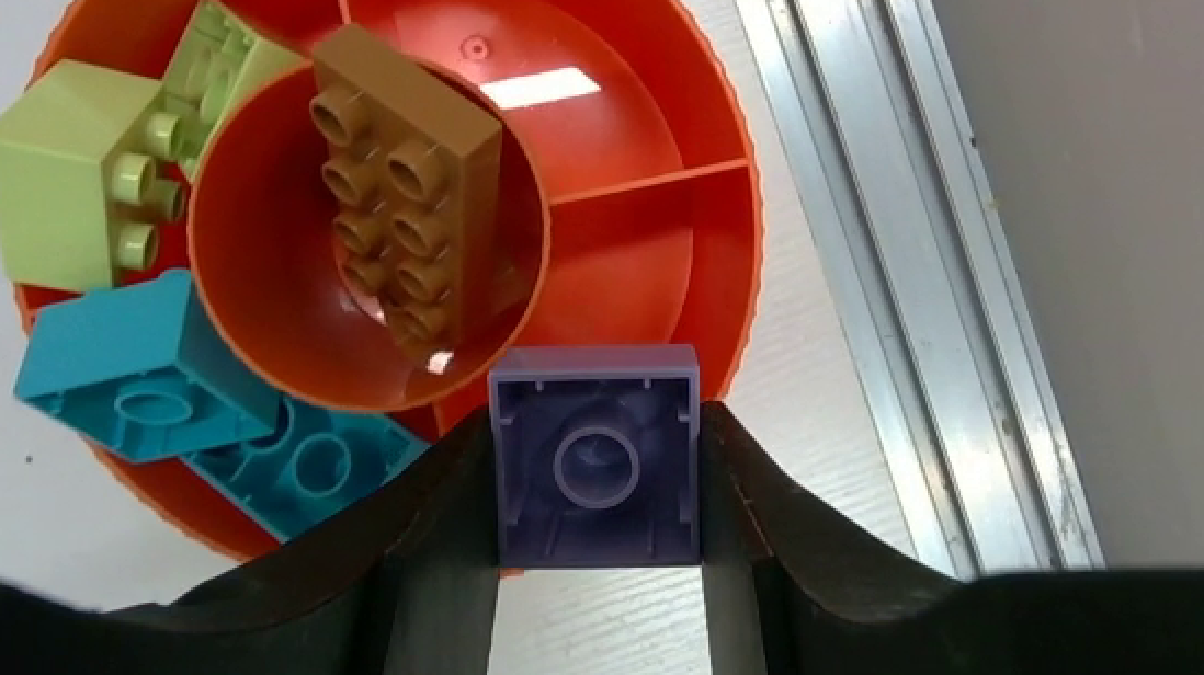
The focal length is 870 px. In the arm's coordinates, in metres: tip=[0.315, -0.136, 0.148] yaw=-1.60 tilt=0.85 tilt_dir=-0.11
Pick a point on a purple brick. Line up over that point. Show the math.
Purple brick: pixel (597, 456)
Where the gripper would land: (603, 422)
Error right in the image ≈ -0.002 m
Error up in the image ≈ -0.003 m
Image right, in the arm's axes = (cos(yaw), sin(yaw)) = (cos(-1.60), sin(-1.60)) = (-0.029, -1.000)
Image up, in the arm's axes = (-sin(yaw), cos(yaw)) = (1.000, -0.029)
Move = error right × image right + error up × image up = -0.002 × (-0.029, -1.000) + (-0.003) × (1.000, -0.029) = (-0.003, 0.002) m
Goal = tip + move = (0.315, -0.136) + (-0.003, 0.002) = (0.312, -0.134) m
Distance to move = √((-0.003)² + 0.002²) = 0.004 m
Lined up before the move (within 0.02 m)? 0.004 < 0.02, so yes
